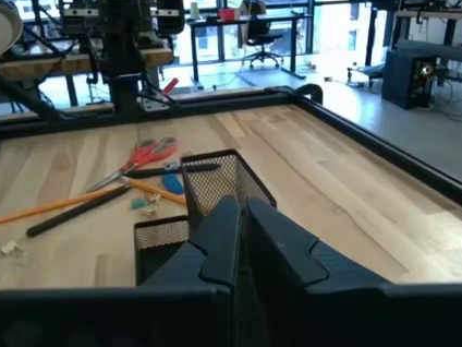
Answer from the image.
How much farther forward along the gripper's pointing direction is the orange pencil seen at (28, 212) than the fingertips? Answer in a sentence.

Measured along the approach axis, the fingertips are short of the orange pencil seen at (28, 212) by 28.5 cm.

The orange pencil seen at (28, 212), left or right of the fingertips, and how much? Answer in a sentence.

To be in line with the orange pencil seen at (28, 212), the fingertips should slide 24.1 cm left.

